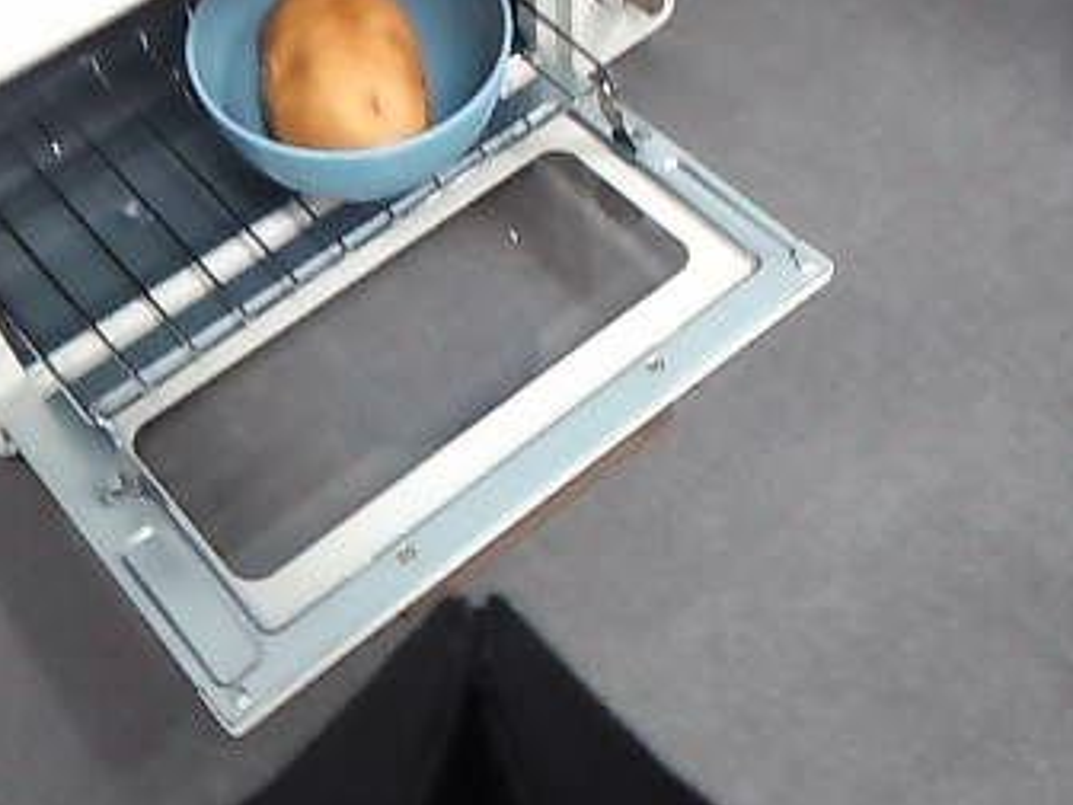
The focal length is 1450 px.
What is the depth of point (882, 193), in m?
0.645
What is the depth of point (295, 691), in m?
0.497
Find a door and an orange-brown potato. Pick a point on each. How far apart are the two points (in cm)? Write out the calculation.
Door: at (704, 225), depth ≈ 59.1 cm
Orange-brown potato: at (343, 62), depth ≈ 55.3 cm
Difference in the image plane ≈ 15.6 cm
Depth difference = 59.1 - 55.3 = 3.8 cm
Total distance = √(difference in the image plane² + depth difference²) = √(15.6² + 3.8²) = 16.1 cm
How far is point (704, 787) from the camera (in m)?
0.510
